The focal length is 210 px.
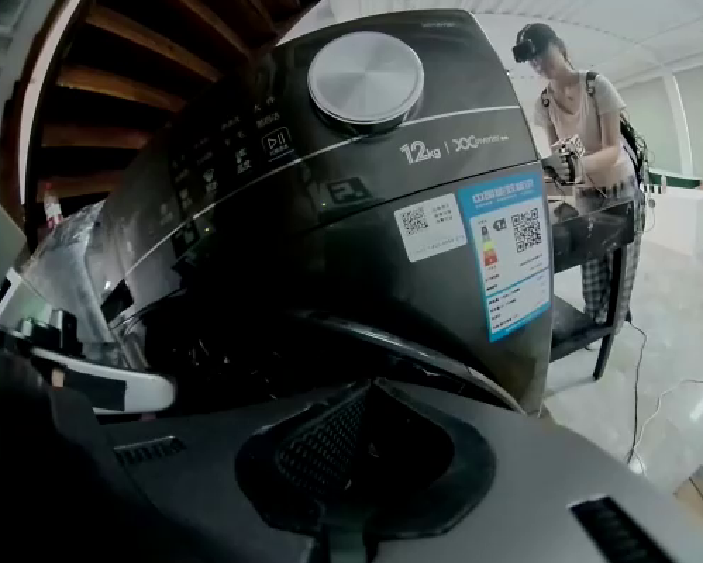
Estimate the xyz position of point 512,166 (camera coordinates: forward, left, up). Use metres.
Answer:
(0.105, -0.102, 0.075)

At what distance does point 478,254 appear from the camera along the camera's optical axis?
0.12 meters

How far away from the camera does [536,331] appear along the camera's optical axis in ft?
0.44

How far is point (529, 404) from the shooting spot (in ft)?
0.52

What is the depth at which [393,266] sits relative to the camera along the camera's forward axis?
0.13 m

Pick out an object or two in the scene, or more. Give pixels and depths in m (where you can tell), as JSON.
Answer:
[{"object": "round knob", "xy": [365, 80], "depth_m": 0.085}, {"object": "person", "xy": [574, 103]}]

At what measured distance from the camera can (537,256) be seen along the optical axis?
0.390 feet

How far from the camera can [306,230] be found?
12.7 centimetres

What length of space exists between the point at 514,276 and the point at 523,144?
0.302 ft

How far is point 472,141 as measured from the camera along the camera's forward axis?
0.336 ft

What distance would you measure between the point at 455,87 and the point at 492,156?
0.162ft

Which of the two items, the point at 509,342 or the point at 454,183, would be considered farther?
the point at 509,342

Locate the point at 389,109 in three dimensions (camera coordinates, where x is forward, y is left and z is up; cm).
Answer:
(9.0, -1.8, 8.9)

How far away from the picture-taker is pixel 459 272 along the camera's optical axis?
0.406 ft

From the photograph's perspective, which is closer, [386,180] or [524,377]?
[386,180]

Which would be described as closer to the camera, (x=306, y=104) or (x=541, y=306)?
(x=306, y=104)

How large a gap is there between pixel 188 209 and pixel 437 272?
0.18 meters
